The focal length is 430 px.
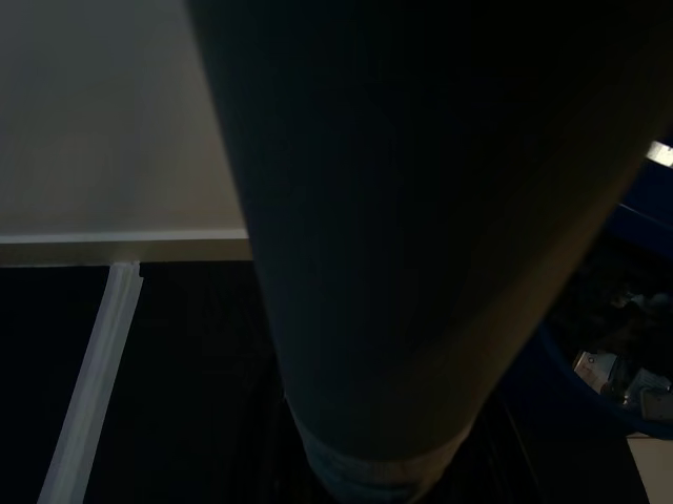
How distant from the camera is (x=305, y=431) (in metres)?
0.068

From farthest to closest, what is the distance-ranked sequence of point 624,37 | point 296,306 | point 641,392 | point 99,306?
1. point 99,306
2. point 641,392
3. point 296,306
4. point 624,37

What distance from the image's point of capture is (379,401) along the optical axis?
0.065 m

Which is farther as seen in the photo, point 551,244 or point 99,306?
point 99,306

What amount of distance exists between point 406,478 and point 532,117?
58 mm

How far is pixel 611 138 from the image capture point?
0.150 feet

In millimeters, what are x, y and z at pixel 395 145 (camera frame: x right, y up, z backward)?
(6, 11, -46)

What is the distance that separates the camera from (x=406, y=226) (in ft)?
0.164

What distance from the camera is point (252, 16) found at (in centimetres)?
4.5

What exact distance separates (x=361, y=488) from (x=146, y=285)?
806 mm

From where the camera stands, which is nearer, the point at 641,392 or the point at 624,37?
the point at 624,37

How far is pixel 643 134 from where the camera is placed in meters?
0.048

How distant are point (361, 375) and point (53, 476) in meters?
0.773

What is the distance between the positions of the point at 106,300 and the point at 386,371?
2.755 feet

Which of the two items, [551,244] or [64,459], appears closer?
[551,244]

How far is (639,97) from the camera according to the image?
0.144ft

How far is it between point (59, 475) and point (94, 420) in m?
0.080

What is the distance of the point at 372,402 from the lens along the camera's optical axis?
6.5 centimetres

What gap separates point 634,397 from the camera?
0.540 meters

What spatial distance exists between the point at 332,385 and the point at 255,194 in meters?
0.031

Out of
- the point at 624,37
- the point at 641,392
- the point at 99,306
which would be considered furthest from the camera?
the point at 99,306

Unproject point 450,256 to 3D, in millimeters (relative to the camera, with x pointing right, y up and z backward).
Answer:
(13, -1, -51)

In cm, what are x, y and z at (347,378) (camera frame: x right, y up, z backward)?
(0.1, -1.9, -6.4)
